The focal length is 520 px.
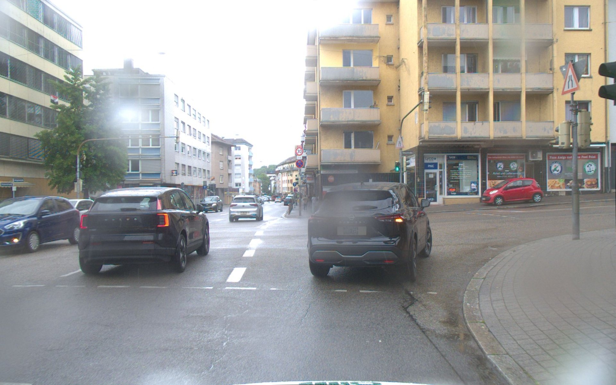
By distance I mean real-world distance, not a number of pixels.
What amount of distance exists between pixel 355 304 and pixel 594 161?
32.3 meters

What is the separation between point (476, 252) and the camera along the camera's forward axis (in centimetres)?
1149

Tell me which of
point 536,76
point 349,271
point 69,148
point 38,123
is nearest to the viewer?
point 349,271

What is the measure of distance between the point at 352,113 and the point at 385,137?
3306 mm

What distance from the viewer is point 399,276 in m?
8.21

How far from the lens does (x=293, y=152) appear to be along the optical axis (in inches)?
1477

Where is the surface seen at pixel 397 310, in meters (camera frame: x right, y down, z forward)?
(1.27, 1.73, 7.79)

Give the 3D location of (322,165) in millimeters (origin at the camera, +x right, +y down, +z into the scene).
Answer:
(758, -1738, 39417)

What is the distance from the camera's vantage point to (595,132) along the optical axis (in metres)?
34.0

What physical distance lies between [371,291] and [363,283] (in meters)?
0.25

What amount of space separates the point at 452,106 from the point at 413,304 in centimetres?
2765

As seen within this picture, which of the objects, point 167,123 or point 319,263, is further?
point 167,123

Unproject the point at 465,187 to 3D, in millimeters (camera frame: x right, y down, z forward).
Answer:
(10004, -106, 34070)

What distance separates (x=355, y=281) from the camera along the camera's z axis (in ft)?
26.7

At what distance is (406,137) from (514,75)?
8.30 meters

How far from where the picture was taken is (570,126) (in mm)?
12424

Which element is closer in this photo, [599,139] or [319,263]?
[319,263]

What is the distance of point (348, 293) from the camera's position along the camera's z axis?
7.95 metres

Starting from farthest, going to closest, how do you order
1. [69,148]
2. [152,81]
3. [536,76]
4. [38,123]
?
1. [152,81]
2. [38,123]
3. [69,148]
4. [536,76]

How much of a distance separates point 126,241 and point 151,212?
60 cm

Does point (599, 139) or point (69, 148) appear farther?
point (69, 148)

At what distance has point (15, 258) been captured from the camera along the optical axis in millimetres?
13105

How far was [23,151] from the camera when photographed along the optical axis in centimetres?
4310
